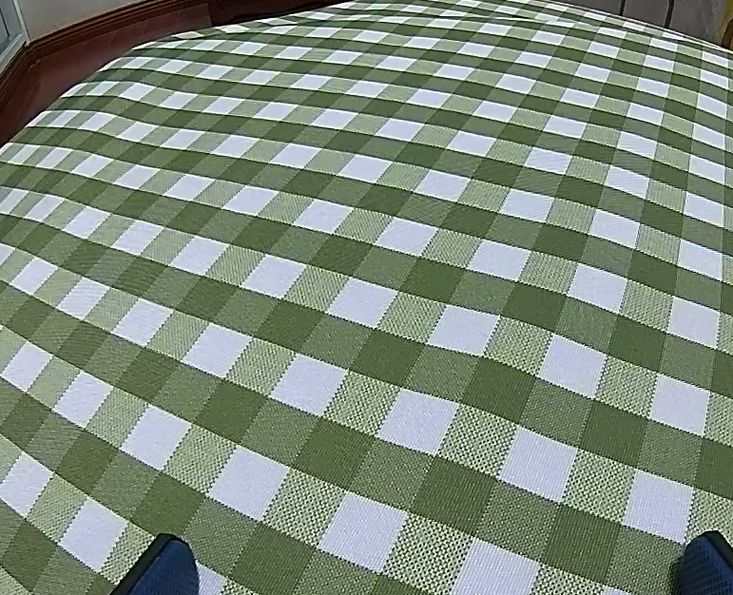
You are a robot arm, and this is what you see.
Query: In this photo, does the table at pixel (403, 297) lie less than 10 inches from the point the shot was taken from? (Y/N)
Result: Y
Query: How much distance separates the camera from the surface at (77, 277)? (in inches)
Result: Approximately 7.0 inches
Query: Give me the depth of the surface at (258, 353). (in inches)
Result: Approximately 5.9 inches
